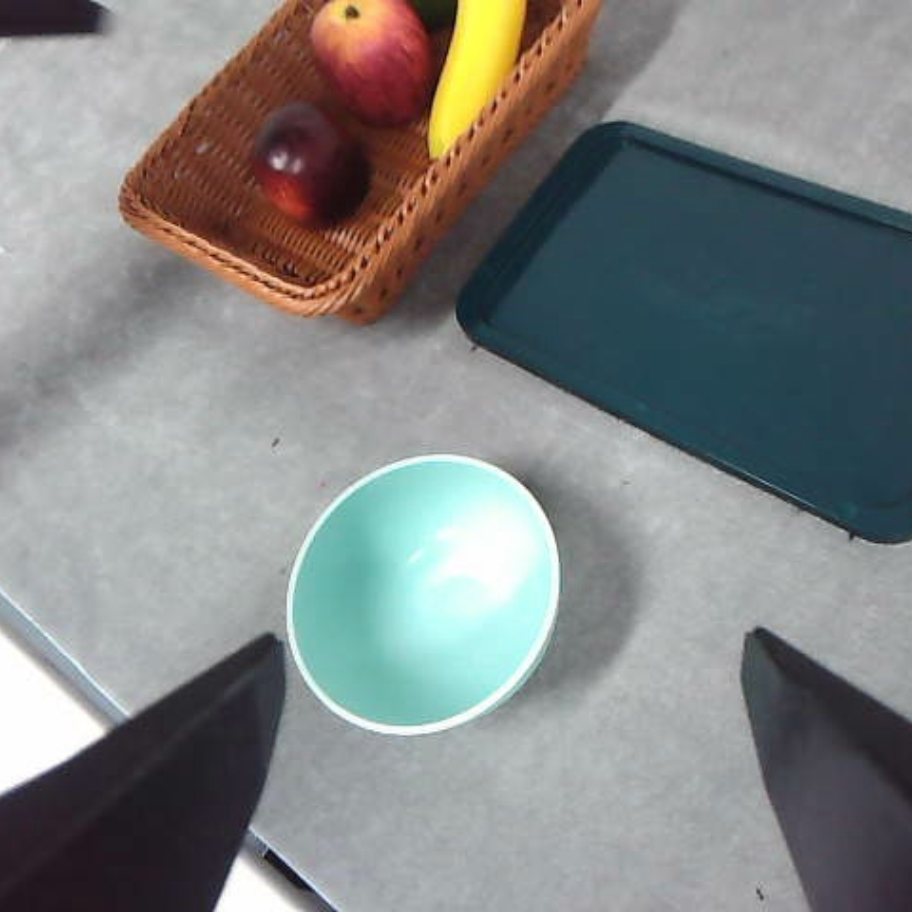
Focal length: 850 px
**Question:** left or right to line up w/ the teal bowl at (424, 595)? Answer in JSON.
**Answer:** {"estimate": "left"}

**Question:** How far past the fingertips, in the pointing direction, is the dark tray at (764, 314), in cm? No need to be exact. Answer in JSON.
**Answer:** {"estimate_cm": 32}

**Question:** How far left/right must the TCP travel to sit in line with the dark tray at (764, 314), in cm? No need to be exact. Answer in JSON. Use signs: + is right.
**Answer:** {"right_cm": 13}

